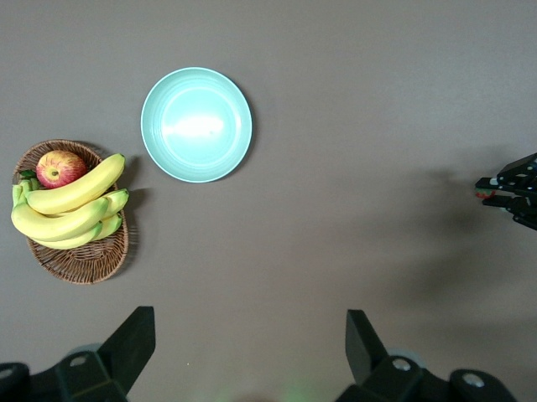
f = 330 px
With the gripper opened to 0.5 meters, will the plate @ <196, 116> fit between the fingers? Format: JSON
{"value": true}

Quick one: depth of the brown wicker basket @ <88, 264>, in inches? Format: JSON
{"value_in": 25.4}

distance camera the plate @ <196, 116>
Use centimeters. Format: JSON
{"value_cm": 58.4}

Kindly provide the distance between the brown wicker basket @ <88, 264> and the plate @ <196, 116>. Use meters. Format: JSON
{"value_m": 0.366}

